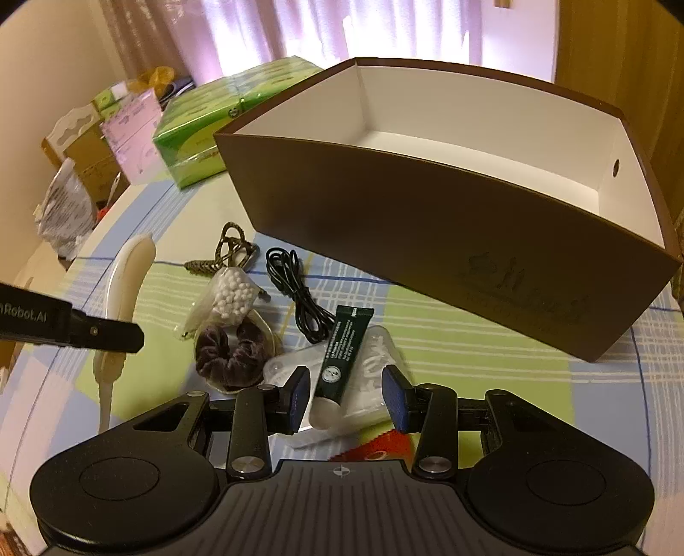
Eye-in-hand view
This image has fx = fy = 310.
How far is pixel (358, 259) from where the picture was taken?
A) 25.4 centimetres B) 12.3 centimetres
-> A) 25.4 centimetres
What distance is pixel (151, 497) from the camera at?
A) 37.9 centimetres B) 8.5 centimetres C) 4.0 centimetres D) 17.9 centimetres
-> C) 4.0 centimetres
pixel (136, 339) or pixel (480, 315) nearer to camera
A) pixel (136, 339) B) pixel (480, 315)
-> A) pixel (136, 339)
